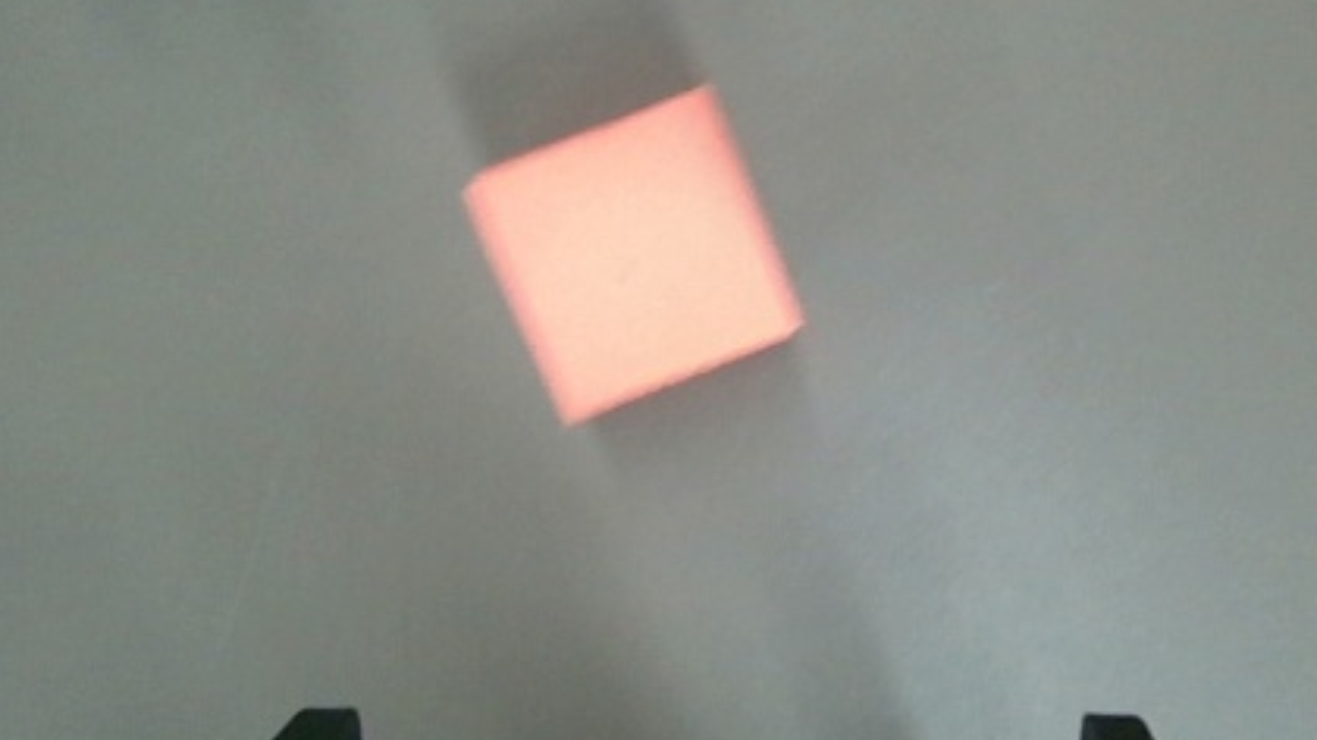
Quick check: the orange block wider than 30 mm?
=> Yes
